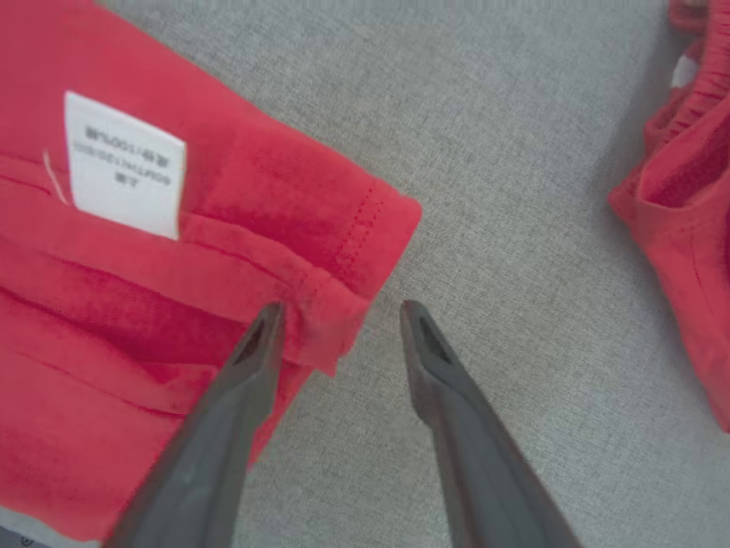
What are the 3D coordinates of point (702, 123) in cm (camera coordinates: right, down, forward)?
(10.8, -4.8, 12.2)

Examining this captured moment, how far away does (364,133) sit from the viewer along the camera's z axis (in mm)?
133

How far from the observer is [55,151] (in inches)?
4.20

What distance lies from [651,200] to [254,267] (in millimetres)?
135

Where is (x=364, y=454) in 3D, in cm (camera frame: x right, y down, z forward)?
(0.0, 6.6, 13.3)

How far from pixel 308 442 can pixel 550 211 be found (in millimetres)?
127

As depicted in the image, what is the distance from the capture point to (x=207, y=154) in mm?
116

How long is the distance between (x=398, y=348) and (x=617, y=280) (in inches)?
3.90

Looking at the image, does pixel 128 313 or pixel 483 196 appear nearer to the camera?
pixel 128 313

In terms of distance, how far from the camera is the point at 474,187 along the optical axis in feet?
0.47

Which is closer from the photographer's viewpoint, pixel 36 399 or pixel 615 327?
pixel 36 399

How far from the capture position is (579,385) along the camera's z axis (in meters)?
0.15

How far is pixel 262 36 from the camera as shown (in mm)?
126

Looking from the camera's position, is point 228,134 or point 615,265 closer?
point 228,134

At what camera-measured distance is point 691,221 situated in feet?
0.40

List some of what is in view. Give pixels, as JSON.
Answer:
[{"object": "white label", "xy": [122, 163]}]

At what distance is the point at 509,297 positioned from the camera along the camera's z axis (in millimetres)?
145

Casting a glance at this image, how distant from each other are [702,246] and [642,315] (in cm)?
4.1
